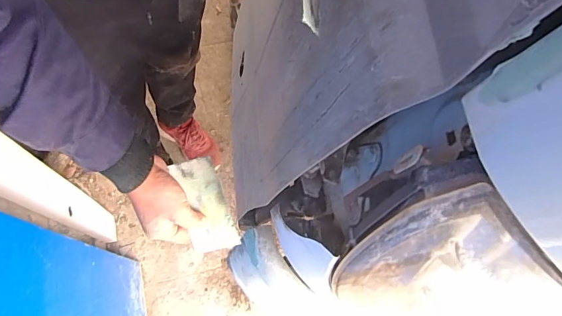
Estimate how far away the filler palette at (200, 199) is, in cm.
56.0
